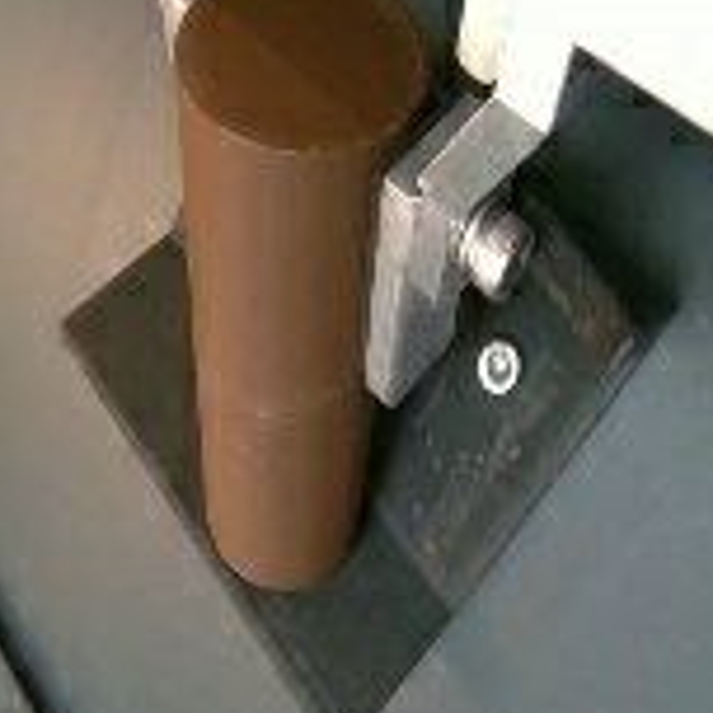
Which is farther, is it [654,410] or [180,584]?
[180,584]

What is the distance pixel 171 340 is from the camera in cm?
20.9

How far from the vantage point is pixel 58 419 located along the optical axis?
0.261 meters

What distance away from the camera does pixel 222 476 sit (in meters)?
0.158

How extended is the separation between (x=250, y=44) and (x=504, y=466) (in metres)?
0.102

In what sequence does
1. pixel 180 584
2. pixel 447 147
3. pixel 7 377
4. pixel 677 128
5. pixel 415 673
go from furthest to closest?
pixel 7 377, pixel 180 584, pixel 415 673, pixel 677 128, pixel 447 147

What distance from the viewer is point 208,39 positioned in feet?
0.389

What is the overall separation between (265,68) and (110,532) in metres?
0.174

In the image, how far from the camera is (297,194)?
0.369 feet

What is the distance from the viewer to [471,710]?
0.647 feet

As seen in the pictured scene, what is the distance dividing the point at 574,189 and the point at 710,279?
3.3 cm

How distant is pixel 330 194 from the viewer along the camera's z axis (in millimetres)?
114

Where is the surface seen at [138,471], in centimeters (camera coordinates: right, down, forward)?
(-7.5, 3.0, 24.5)

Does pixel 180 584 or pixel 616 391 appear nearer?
pixel 616 391

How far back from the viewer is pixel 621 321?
0.355 ft

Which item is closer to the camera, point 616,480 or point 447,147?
point 447,147

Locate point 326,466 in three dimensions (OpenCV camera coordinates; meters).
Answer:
(-0.007, 0.017, 0.154)

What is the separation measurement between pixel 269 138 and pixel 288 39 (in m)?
0.018

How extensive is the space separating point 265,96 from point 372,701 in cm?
11.5

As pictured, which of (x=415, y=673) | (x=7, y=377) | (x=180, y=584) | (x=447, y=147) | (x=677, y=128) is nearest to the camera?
(x=447, y=147)

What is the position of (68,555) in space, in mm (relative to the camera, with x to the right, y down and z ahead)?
(-108, 56, 263)

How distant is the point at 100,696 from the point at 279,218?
0.201 metres

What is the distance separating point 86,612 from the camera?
26.0 centimetres
